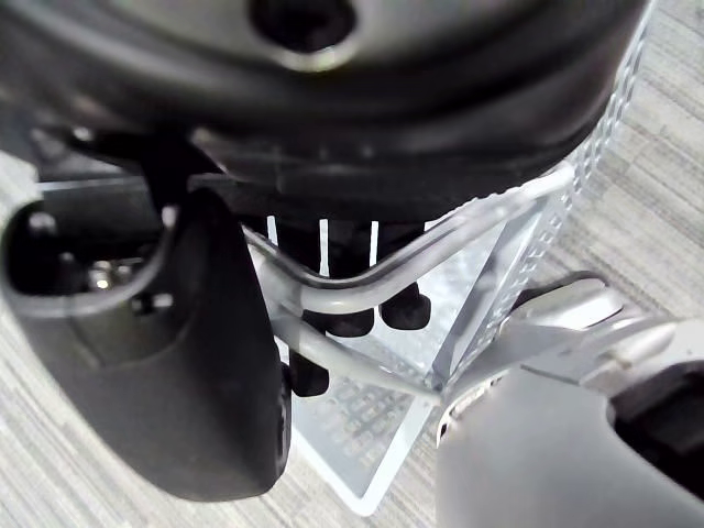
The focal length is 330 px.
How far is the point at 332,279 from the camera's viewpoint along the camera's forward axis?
0.097 metres

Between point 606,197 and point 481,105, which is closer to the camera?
point 481,105

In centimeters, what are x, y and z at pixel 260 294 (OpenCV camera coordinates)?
(-2.2, 0.6, 7.4)

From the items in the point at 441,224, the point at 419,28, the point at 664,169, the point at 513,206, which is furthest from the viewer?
the point at 664,169

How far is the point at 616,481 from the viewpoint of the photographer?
13.2cm

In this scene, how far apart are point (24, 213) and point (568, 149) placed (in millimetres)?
91

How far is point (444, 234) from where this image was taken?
10.5 centimetres

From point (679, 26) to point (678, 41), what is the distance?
23mm

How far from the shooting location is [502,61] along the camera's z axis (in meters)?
0.044

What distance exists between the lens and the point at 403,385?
14.7cm

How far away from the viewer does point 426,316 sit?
0.426 feet

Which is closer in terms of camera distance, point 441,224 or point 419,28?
point 419,28

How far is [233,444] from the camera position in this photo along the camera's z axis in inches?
2.94

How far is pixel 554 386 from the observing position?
20.3 centimetres

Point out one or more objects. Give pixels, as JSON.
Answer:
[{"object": "light grey mesh basket", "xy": [484, 276]}]

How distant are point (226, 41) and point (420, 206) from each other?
0.041 m

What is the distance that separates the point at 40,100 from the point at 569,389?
0.802ft

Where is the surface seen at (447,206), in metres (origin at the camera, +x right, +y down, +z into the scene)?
(0.018, -0.013, 0.068)
